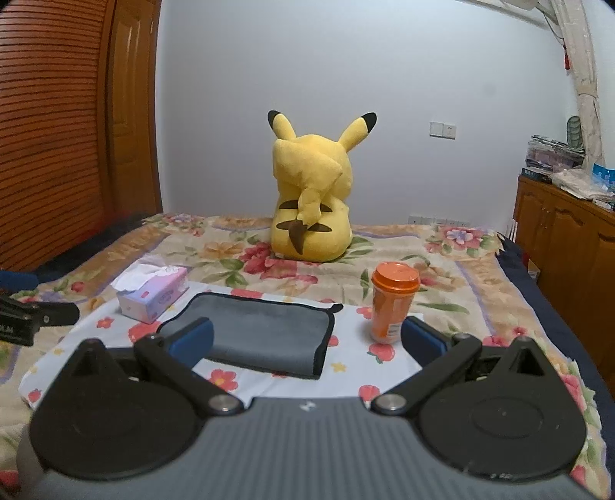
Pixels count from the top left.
Give the depth of the spot at pixel (273, 485) relative to the camera. Report lengths in mm. Number only.
34

Find the depth of the spot at pixel (375, 130). Report lengths in mm. Number only.
1593

How far back from the lens is the spot at pixel (343, 142) (mm)? Number only.
831

Would you say the spot at pixel (349, 276) lies more than 500 mm from where the camera is?
yes

What is the true 3D distance from the spot at pixel (484, 44) to the spot at pixel (349, 276) (mm)? Number only.
1788

Less than 2500 mm from the camera: is that where the spot at pixel (484, 44) is?
yes

